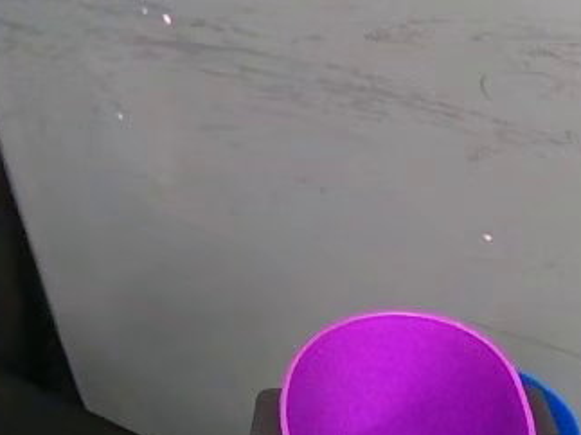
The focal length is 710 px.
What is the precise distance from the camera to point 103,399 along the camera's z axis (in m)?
1.070

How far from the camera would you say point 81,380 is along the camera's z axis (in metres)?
1.073

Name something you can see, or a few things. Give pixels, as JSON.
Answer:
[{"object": "purple cup", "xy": [403, 426]}, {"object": "blue cup", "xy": [567, 432]}]

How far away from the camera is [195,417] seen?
950 mm

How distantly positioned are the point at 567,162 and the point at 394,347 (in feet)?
1.239

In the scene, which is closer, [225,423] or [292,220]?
[292,220]

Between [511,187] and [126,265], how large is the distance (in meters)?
0.501

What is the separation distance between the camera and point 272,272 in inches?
28.61

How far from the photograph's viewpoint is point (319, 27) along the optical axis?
56.2 centimetres

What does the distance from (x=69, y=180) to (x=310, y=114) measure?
37.3 centimetres

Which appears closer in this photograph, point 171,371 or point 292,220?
point 292,220

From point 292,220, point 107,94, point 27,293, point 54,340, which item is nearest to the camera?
point 292,220

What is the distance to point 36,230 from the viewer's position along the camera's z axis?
0.944m

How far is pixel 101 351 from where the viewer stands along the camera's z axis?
1.002m

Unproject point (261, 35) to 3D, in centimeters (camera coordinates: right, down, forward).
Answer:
(-2.4, -15.5, 59.8)

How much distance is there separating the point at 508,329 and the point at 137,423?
0.640 meters

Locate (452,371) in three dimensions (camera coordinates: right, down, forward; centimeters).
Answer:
(3.7, 3.5, 16.2)

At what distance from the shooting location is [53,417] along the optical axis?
48.0cm
